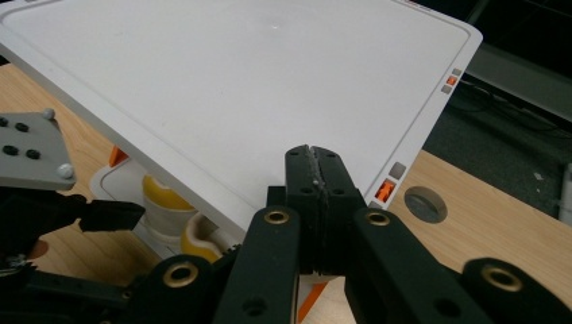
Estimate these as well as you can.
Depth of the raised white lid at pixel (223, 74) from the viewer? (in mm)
160mm
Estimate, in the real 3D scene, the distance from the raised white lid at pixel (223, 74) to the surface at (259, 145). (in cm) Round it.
5cm
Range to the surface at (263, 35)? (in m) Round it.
0.19m
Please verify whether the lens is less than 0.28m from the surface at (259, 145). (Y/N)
Y
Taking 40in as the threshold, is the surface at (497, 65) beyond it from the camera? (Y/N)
Y
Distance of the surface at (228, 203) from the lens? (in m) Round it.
0.10m
